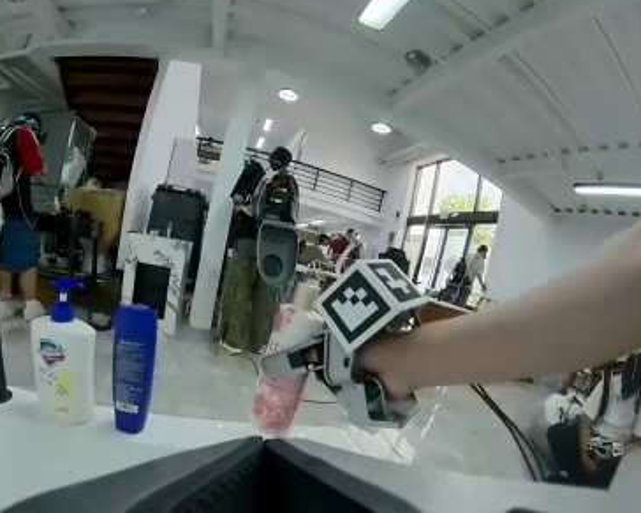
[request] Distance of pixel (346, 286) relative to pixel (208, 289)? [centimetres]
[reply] 233 centimetres.
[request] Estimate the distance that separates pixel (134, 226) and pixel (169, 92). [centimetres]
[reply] 153 centimetres.
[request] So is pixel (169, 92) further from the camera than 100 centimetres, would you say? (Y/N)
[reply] Y.
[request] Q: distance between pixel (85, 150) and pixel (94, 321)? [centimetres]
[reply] 201 centimetres.
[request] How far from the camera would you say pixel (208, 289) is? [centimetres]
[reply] 231 centimetres.
